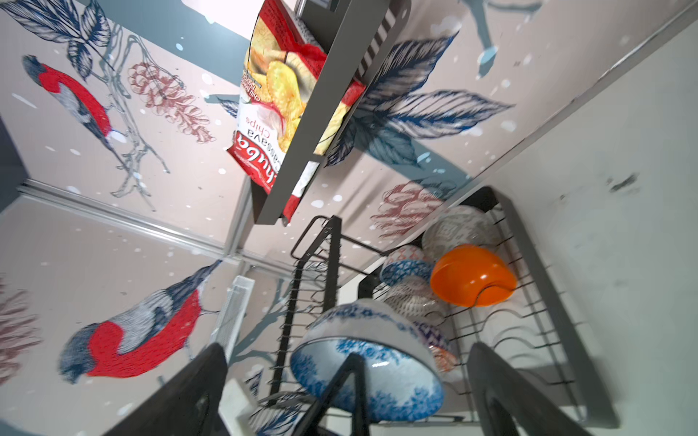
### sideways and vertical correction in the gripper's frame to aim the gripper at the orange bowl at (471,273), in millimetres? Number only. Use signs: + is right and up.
187, -153

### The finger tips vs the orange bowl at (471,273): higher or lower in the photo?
lower

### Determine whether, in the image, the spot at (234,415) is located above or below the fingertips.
below

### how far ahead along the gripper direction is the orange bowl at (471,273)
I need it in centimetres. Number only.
23.7

